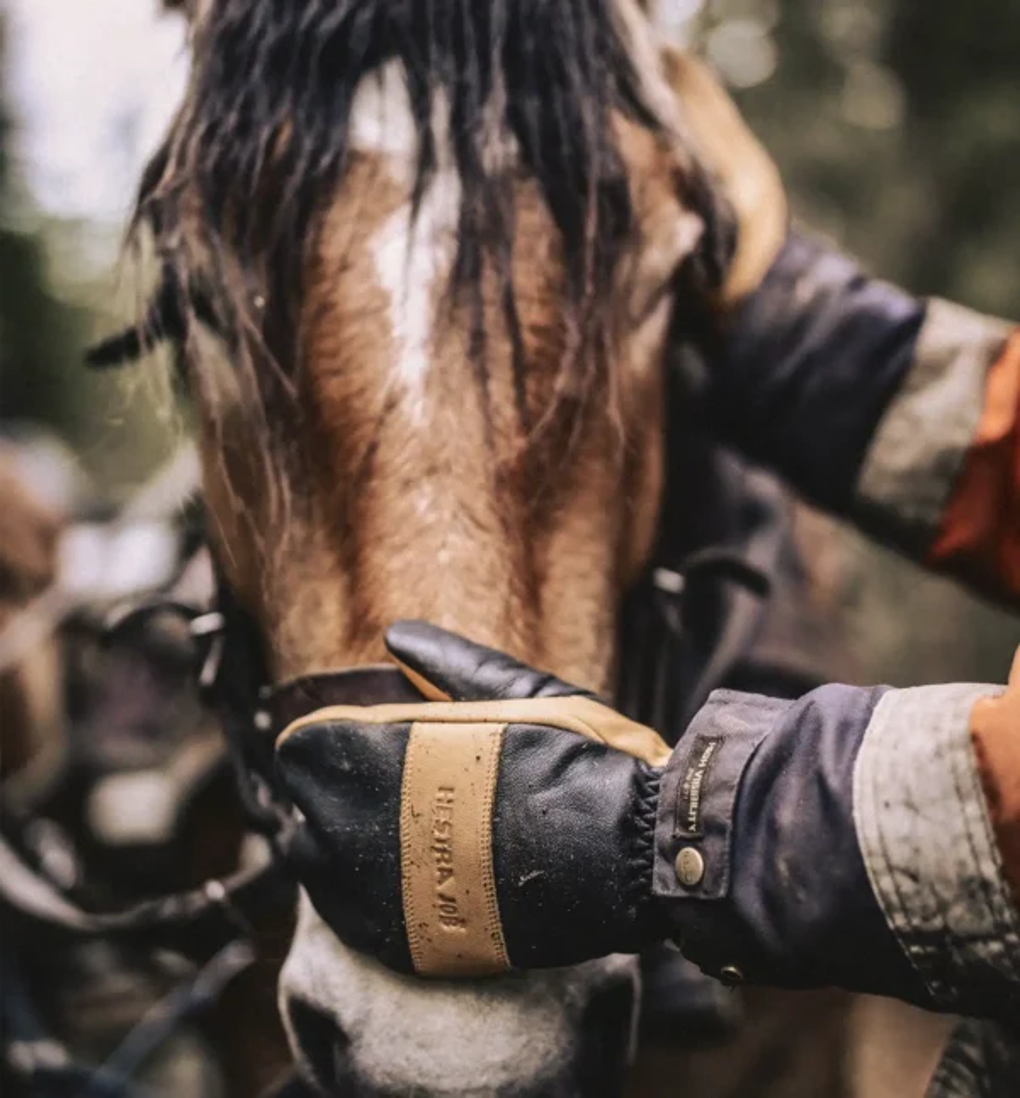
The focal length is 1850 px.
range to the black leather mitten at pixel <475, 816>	916 mm.
